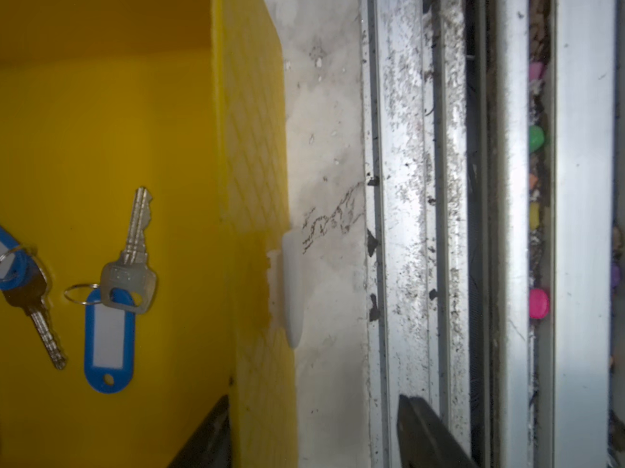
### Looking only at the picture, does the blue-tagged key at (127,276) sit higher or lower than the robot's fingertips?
Higher

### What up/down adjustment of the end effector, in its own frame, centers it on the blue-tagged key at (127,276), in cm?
Up by 0.1 centimeters

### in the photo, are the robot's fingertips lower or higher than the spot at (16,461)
Higher

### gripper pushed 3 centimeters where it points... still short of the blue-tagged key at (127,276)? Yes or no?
Yes

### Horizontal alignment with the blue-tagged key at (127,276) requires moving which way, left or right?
Left

